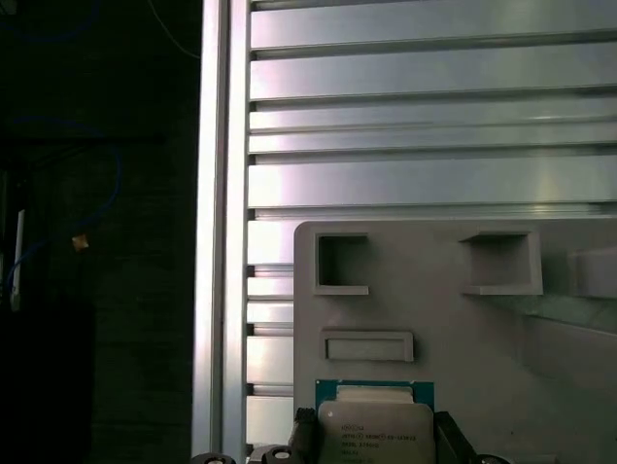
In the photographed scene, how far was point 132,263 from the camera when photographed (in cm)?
107.7

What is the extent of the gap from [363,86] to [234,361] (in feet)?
0.69

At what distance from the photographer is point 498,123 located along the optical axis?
261 millimetres

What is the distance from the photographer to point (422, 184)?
0.857ft

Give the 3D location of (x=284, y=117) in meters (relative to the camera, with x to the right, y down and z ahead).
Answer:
(-0.017, -0.082, 0.275)

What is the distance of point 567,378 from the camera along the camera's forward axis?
18.8cm

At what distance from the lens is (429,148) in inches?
10.38

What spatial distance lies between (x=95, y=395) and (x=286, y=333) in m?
1.04

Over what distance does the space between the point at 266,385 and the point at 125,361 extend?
95.3 centimetres

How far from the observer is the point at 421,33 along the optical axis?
272mm

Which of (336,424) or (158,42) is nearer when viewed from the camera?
(336,424)

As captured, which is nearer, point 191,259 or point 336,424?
point 336,424

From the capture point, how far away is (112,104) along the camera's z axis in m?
1.13

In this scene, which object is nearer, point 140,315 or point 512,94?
point 512,94

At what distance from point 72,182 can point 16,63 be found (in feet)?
1.41

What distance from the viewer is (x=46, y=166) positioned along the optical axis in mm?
1128

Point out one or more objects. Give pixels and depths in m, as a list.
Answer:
- grey plastic fixture (435,331): 0.242 m
- ribbed aluminium table (435,126): 0.265 m
- cpu (376,427): 0.122 m

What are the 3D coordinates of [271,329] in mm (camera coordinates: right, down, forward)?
(-25, 66, 260)
